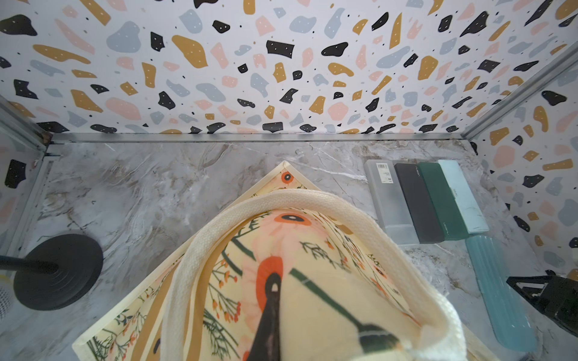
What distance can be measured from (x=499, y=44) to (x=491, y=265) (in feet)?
1.520

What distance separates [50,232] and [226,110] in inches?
15.45

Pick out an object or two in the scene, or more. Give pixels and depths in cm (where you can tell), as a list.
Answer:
- ribbed aqua pencil case (497, 293): 45.4 cm
- cream floral canvas bag (281, 250)

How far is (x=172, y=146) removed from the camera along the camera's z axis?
1.560ft

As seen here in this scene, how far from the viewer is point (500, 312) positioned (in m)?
0.440

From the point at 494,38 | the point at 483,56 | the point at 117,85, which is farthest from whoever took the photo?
the point at 483,56

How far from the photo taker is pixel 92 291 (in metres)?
0.339

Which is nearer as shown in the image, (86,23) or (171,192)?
(86,23)

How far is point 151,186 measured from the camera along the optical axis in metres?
0.428

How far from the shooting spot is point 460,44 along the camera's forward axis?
0.419 metres

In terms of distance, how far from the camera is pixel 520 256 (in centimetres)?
51.8

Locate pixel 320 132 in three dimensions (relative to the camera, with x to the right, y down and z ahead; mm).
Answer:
(100, -152, 585)

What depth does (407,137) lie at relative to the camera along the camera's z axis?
641 millimetres

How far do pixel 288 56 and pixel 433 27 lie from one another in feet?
0.902

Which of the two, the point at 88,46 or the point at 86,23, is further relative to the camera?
the point at 88,46

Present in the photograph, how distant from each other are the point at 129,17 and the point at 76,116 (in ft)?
0.867

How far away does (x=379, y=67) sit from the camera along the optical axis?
0.436m

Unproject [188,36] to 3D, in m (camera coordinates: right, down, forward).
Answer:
(-0.161, -0.235, 0.334)
